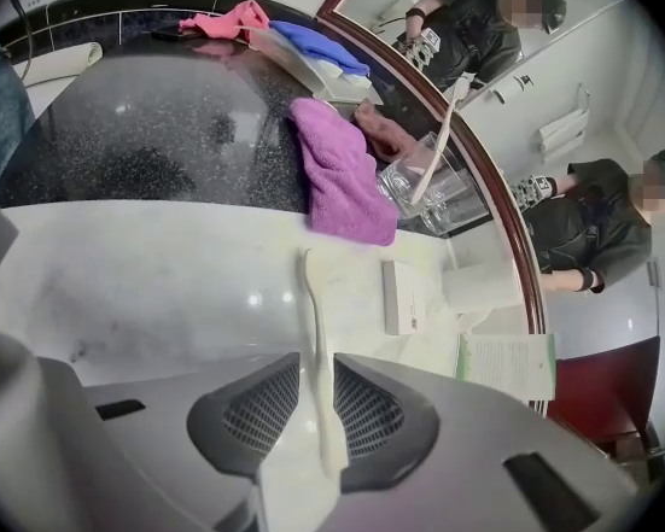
Query: Given 400 millimeters, is pixel column 383, row 188 nearer the camera than that?
a. No
b. Yes
Result: b
Query: Which is closer: the white toothbrush located at column 315, row 275, pixel column 292, row 132?
a. pixel column 292, row 132
b. the white toothbrush located at column 315, row 275
Result: b
Query: What's the straight distance from the white toothbrush located at column 315, row 275 over to pixel column 435, row 344?
a. 190 millimeters
b. 350 millimeters
Result: a
Query: Pixel column 383, row 188 from pixel column 292, row 132, distance?
a. 127 millimeters
b. 62 millimeters
c. 260 millimeters
d. 530 millimeters
Result: a
Query: Which lies at a shorter distance from the camera: pixel column 191, row 186 or pixel column 435, row 344?
a. pixel column 191, row 186
b. pixel column 435, row 344
Result: a
Query: How far does the camera sit from pixel column 351, row 268?
a. 165 millimeters
b. 276 millimeters
Result: a
Query: If I'm looking through this camera, how far away is pixel column 485, row 309?
a. 228 millimeters
b. 104 millimeters
Result: a
